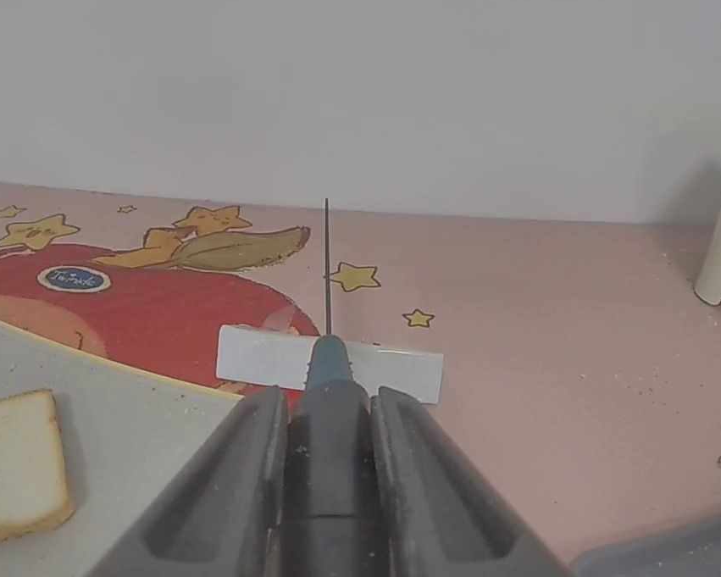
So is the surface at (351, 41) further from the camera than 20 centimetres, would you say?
Yep.
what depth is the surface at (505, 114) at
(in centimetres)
38.5 centimetres.
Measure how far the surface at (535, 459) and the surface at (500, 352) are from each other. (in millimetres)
78 millimetres.
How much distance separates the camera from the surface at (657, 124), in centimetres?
37.7 centimetres.
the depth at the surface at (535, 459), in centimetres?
20.0 centimetres.
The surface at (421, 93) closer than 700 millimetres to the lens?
Yep.
